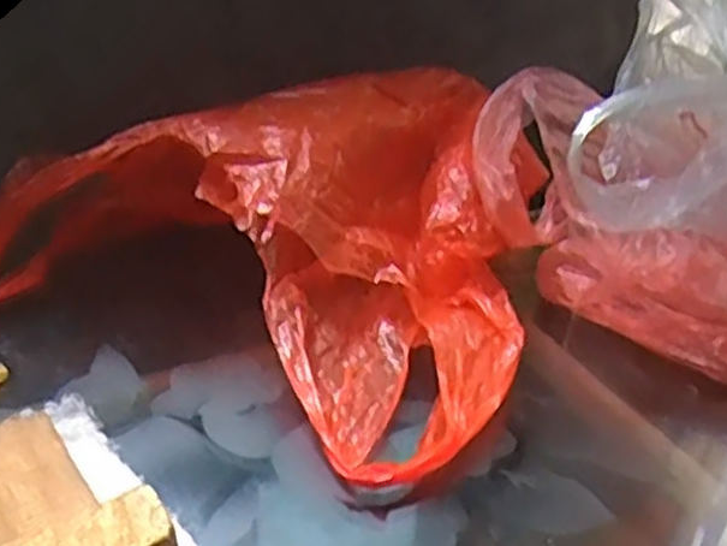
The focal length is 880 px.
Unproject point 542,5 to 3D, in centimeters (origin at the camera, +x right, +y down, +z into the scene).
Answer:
(14.5, -21.7, 70.7)

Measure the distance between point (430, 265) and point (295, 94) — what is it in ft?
0.47

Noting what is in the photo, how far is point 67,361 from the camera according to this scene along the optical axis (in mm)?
435

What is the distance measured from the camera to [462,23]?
2.240 feet

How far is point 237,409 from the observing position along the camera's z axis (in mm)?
414

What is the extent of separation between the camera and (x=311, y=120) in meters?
0.50

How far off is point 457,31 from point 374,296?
0.29 m

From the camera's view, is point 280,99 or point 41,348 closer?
point 41,348

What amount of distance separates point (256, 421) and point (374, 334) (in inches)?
3.31

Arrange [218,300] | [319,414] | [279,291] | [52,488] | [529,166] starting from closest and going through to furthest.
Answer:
1. [52,488]
2. [319,414]
3. [279,291]
4. [218,300]
5. [529,166]

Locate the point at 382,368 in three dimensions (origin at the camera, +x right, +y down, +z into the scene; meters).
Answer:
(0.010, 0.048, 0.436)

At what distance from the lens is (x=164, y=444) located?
39.4 cm

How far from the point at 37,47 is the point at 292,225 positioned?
205 millimetres

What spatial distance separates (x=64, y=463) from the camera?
34.6 cm

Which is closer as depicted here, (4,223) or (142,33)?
(4,223)

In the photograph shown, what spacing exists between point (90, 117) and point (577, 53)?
41.1 centimetres

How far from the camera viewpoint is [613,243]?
45.8 centimetres

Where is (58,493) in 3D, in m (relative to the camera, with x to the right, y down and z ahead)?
(-0.115, 0.083, 0.334)

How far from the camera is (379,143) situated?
52.4 cm

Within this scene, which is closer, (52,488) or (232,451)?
(52,488)

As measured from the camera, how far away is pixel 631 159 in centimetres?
51.8

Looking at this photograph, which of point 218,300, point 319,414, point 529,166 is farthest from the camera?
point 529,166

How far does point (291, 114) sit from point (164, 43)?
110 millimetres
